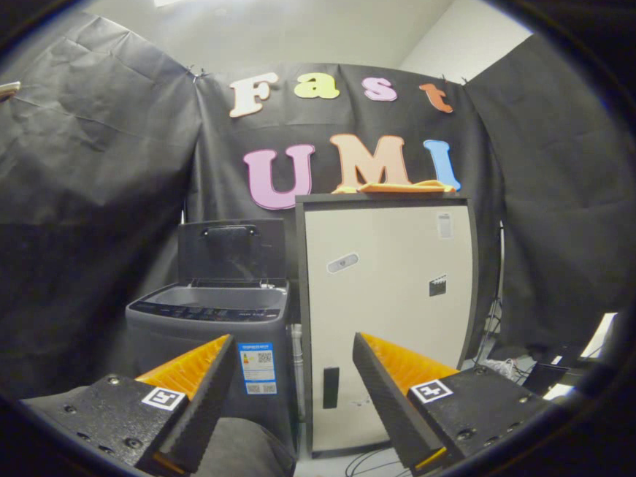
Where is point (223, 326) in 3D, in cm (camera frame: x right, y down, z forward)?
(-15.2, 16.5, 34.5)

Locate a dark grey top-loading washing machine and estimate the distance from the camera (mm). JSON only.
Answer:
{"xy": [210, 332], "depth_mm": 343}

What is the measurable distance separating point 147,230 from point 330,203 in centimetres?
63.6

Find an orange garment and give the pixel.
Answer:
[400,185]

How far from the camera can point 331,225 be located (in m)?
0.398

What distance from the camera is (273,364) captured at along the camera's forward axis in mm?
348

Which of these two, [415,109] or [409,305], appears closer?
[409,305]

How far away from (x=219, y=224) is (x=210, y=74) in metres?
1.050

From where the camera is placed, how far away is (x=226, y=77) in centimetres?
91.3

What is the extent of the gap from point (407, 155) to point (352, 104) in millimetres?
375

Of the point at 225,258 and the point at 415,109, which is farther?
the point at 415,109

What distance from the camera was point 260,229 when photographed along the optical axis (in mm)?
682

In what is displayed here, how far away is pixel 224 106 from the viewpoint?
2.982 feet

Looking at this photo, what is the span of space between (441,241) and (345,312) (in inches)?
9.17

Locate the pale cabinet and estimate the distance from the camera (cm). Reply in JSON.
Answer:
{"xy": [389, 310], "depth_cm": 40.1}

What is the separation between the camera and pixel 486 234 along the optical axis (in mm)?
939

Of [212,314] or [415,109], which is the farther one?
[415,109]

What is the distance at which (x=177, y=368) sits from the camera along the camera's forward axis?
8.5 centimetres

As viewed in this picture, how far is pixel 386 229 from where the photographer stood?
0.404 m

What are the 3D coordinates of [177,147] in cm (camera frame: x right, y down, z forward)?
(-53.3, -40.6, 74.4)
